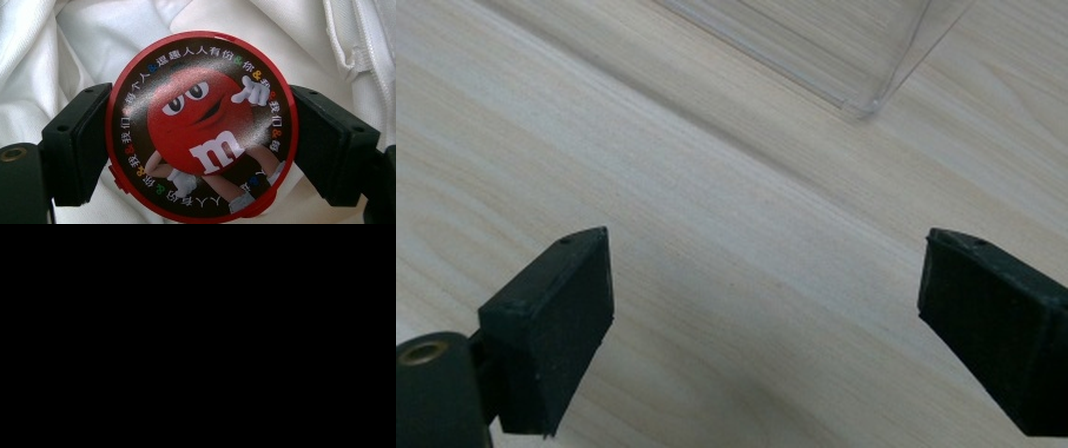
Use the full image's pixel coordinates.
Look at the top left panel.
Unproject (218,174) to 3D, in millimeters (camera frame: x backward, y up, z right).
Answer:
(-79, -19, 6)

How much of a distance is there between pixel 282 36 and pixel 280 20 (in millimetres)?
18

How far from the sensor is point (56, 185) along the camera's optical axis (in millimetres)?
69

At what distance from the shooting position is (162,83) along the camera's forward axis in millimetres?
80

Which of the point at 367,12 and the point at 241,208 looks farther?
the point at 367,12

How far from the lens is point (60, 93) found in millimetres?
158

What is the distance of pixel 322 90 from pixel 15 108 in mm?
196

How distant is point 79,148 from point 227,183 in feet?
0.144

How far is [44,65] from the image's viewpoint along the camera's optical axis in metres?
0.151

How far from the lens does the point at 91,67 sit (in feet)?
0.628

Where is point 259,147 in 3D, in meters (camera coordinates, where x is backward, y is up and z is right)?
(-0.081, -0.011, 0.019)

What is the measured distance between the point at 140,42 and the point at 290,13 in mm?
104

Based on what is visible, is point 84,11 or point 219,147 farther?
point 84,11

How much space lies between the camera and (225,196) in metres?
0.078

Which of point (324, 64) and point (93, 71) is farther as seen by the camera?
point (93, 71)

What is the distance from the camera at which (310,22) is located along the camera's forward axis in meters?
0.156

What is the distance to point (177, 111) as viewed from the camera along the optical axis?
8.0cm
